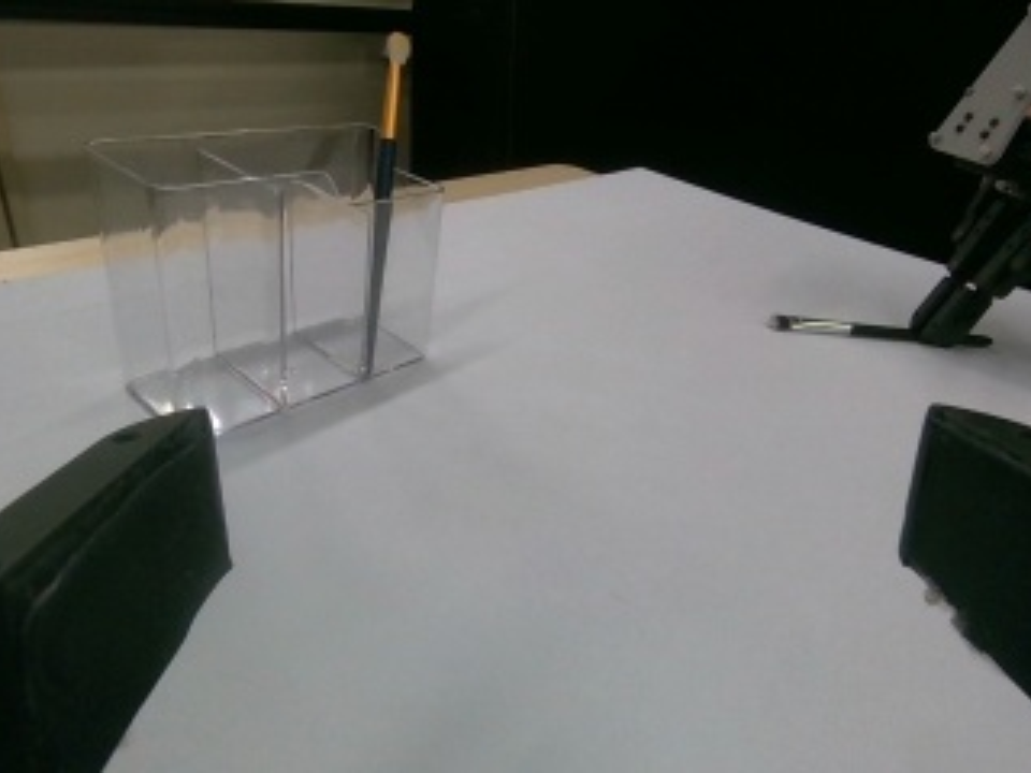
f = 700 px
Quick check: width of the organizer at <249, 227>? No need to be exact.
13 cm.
